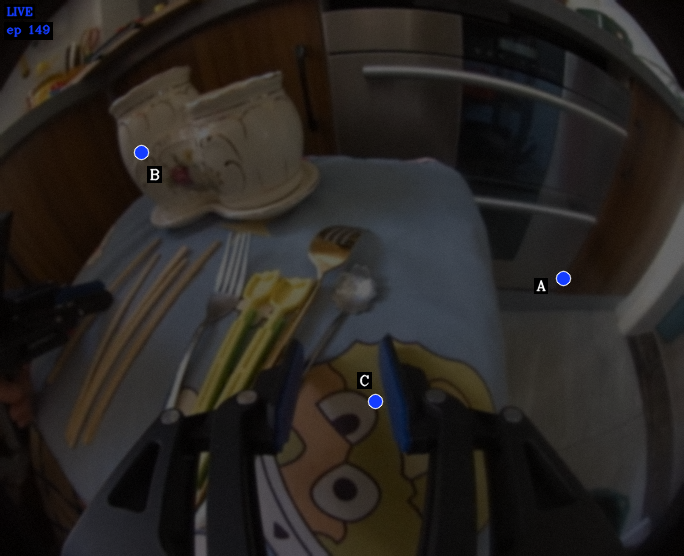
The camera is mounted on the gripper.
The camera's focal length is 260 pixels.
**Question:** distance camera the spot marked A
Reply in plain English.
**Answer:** Relative to the camera, the spot marked A sits at a depth of 54.0 cm.

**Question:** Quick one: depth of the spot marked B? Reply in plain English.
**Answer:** The spot marked B appears at a camera distance of 14.6 cm.

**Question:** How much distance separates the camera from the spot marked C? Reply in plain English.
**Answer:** In camera coordinates, the spot marked C has a depth of 11.3 cm.

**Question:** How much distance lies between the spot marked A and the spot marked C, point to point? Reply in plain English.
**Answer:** The direct distance between the spot marked A and the spot marked C works out to 73.7 cm.

